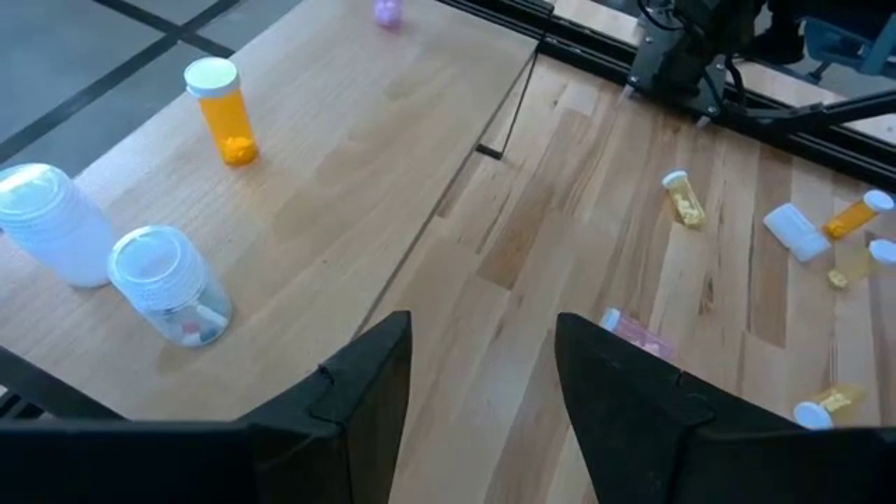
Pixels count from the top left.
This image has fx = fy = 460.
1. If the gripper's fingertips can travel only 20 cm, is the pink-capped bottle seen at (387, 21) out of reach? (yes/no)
yes
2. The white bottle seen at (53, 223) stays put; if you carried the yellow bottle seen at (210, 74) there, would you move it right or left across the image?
left
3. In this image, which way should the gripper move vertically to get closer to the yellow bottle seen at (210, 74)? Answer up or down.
up
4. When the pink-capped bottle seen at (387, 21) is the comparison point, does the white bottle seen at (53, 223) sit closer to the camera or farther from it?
closer
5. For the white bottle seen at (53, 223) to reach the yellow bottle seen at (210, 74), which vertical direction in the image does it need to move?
up
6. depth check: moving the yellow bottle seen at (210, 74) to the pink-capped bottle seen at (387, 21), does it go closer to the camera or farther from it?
farther
